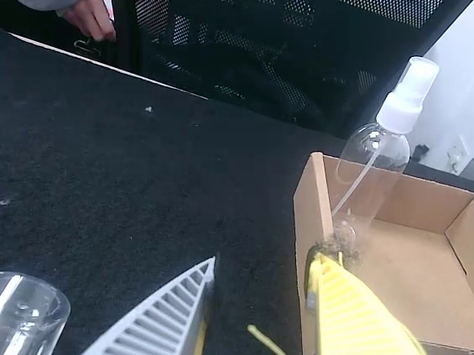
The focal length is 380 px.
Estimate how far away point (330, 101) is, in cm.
60.6
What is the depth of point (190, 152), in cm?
35.4
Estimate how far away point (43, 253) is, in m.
0.24
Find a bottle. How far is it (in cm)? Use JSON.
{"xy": [375, 155], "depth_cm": 25.2}
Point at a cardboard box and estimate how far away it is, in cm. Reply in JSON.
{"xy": [442, 259], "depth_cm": 33.0}
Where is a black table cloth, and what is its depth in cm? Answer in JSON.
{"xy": [135, 180], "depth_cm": 30.7}
